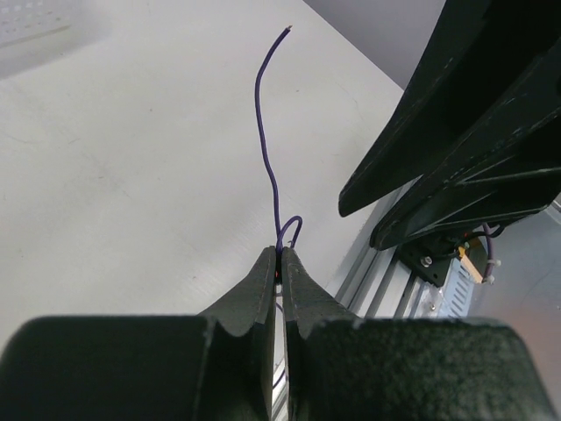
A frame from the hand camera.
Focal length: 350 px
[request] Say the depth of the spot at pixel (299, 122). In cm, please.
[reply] I'd estimate 45.2 centimetres.
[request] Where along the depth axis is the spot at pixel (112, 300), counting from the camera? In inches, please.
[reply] 10.1 inches.
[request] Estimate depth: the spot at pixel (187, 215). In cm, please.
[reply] Approximately 31.8 centimetres.
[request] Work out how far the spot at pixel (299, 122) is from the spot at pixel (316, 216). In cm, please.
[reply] It's about 14.0 centimetres.
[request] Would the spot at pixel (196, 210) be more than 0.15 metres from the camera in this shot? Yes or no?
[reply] yes
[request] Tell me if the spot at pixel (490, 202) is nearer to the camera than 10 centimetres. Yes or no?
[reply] no
